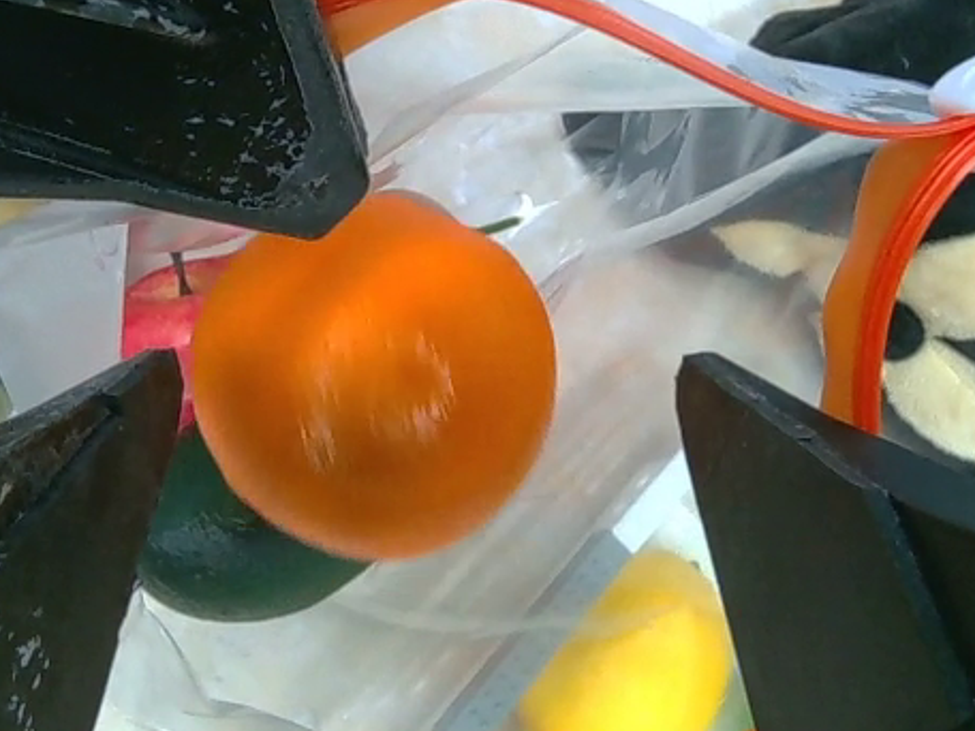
| fingertip distance (the orange fruit at (330, 420)) | 20 mm |
| fingertip-to-yellow fruit at (633, 689) distance | 182 mm |
